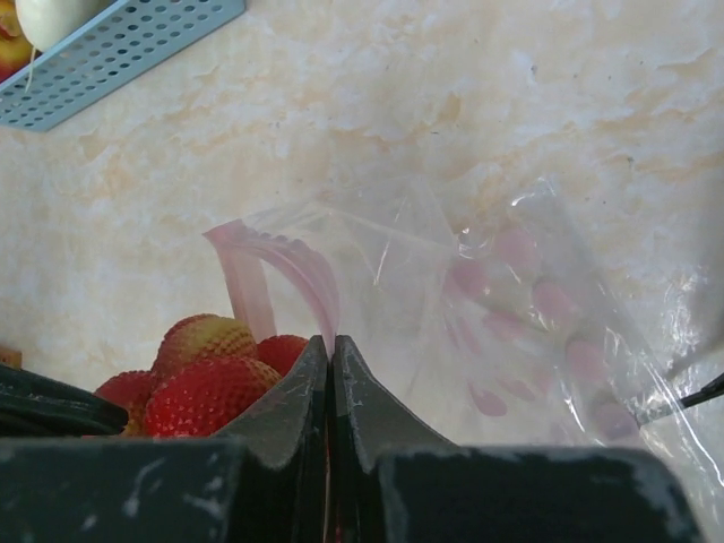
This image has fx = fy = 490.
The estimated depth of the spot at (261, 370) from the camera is 13 centimetres.
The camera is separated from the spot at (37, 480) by 3 centimetres.
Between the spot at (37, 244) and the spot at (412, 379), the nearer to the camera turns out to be the spot at (412, 379).
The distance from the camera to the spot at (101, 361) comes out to 47 centimetres.
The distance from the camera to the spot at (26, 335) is 51 centimetres.
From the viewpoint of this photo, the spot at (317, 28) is 38 centimetres away.
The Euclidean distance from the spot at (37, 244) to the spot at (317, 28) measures 37 centimetres.
